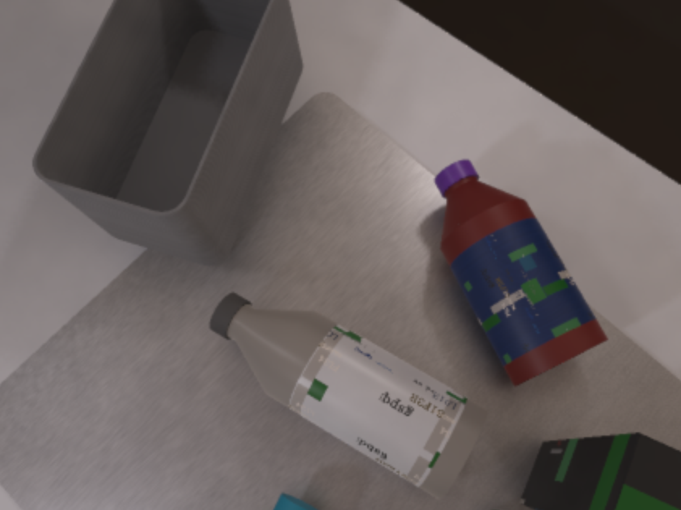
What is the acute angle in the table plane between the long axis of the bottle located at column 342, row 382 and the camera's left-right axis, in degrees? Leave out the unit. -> 31
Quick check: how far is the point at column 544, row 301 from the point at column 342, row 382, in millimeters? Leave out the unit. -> 135
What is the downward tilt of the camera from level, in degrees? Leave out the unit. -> 71
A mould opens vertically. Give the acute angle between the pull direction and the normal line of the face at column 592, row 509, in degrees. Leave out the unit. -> 90
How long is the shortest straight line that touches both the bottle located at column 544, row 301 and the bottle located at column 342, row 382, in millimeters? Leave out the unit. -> 25
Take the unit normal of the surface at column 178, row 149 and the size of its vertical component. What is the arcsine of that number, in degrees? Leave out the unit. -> 90
